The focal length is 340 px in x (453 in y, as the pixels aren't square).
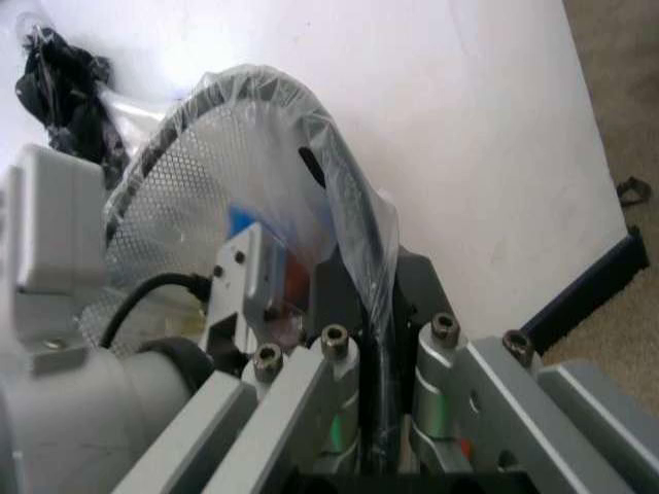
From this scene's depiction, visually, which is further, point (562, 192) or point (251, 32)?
point (562, 192)

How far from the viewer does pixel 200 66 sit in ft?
1.218

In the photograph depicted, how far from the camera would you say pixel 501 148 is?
0.425 m

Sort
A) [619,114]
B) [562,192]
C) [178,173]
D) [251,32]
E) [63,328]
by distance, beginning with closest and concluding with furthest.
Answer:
[63,328], [178,173], [251,32], [562,192], [619,114]

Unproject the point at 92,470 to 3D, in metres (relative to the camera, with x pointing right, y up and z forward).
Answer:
(-0.068, -0.048, 0.096)

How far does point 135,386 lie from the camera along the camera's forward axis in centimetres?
11.9

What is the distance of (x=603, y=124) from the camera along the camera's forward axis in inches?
28.83

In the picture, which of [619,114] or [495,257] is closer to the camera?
[495,257]

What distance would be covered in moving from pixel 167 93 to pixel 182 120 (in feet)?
0.774

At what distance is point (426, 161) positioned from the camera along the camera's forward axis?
419 millimetres

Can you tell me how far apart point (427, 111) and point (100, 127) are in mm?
362

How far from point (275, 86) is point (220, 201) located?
8.8 centimetres

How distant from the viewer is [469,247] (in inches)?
17.72

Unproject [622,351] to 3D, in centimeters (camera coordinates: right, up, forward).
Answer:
(38.5, -9.8, 43.1)

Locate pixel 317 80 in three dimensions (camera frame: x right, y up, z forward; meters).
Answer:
(-0.010, 0.147, 0.387)

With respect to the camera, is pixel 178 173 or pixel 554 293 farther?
pixel 554 293

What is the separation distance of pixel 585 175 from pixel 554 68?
4.70 inches

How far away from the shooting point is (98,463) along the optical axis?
99 millimetres

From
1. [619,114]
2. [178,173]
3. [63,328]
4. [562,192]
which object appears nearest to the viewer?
[63,328]

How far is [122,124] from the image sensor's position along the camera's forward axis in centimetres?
34.5

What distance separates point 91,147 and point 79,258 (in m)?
0.278

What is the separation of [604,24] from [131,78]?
132.9 cm

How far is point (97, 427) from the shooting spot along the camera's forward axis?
0.103 meters
